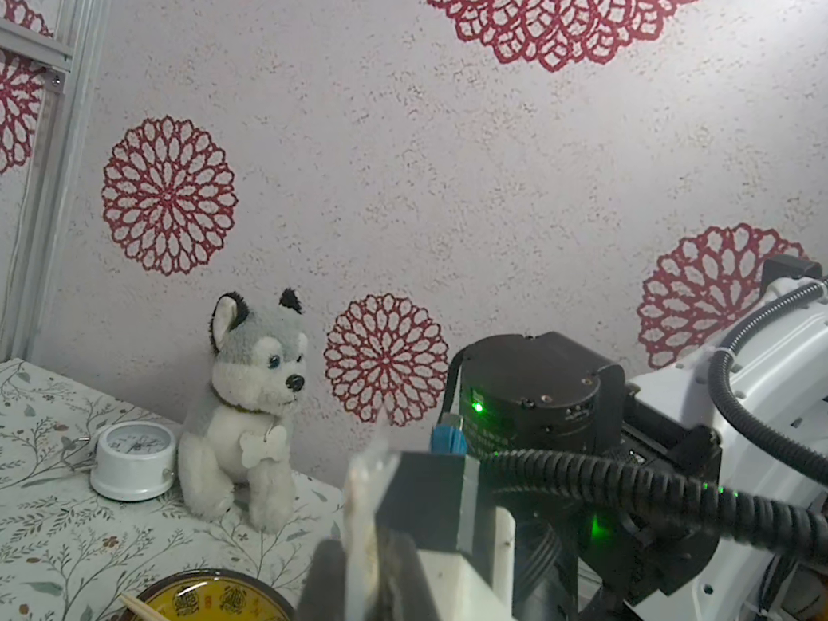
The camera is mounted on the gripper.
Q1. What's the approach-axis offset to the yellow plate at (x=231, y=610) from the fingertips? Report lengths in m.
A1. About 0.212 m

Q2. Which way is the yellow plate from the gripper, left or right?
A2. Left

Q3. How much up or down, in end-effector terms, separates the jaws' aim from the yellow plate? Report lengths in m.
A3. Down 0.356 m

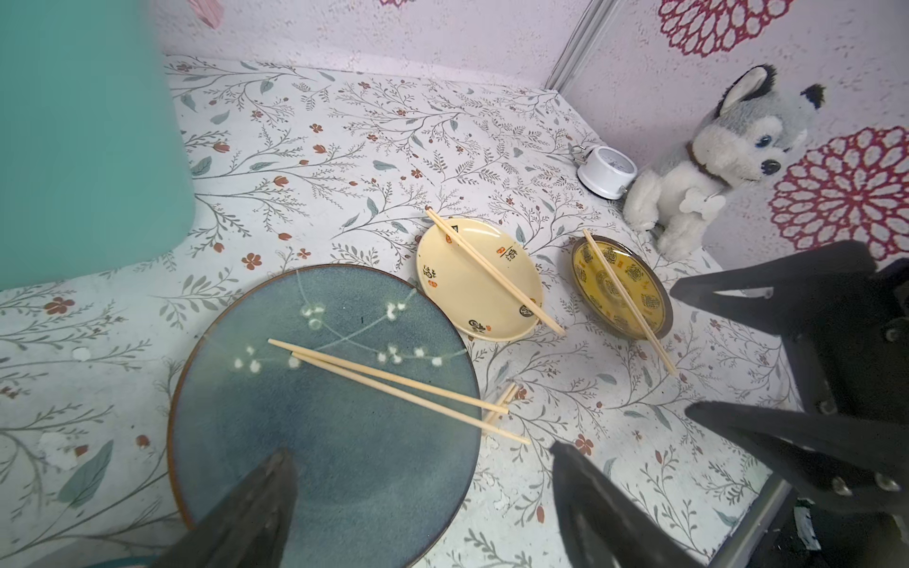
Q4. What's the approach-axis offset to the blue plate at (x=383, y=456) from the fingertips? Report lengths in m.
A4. About 0.089 m

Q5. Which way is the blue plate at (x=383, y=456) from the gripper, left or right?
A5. Left

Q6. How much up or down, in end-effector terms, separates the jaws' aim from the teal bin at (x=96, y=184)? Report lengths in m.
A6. Up 0.050 m

